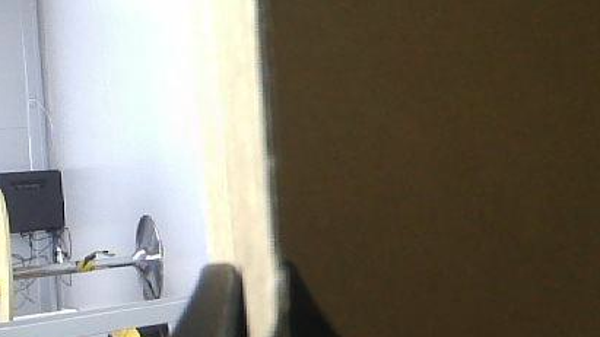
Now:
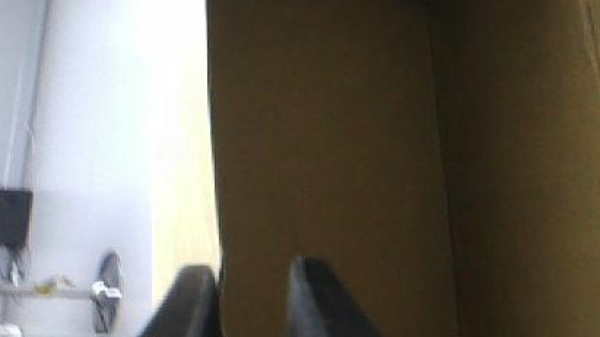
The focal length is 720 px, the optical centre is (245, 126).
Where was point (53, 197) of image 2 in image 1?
[81, 173]
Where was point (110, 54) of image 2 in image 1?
[107, 17]
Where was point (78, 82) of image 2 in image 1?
[81, 52]
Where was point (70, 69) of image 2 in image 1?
[72, 40]
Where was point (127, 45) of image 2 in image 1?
[122, 4]
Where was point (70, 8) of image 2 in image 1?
out of view
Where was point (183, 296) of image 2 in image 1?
on the gripper
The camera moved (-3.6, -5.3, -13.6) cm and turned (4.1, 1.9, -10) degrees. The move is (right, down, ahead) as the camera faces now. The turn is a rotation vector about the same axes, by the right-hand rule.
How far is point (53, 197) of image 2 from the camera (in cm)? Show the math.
In image 1: (81, 173)
Lens distortion: small
Without the rotation = (81, 173) rotated by (-4.1, -1.9, 10) degrees = (44, 194)
Disparity in x = 44 - 53 = -9 px, too small to triangulate
Estimated depth ≈ 564.2 cm
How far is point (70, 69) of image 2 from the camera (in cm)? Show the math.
In image 1: (72, 40)
Lens distortion: small
Without the rotation = (72, 40) rotated by (-4.1, -1.9, 10) degrees = (61, 60)
Disparity in x = 61 - 70 = -9 px, too small to triangulate
Estimated depth ≈ 575.5 cm
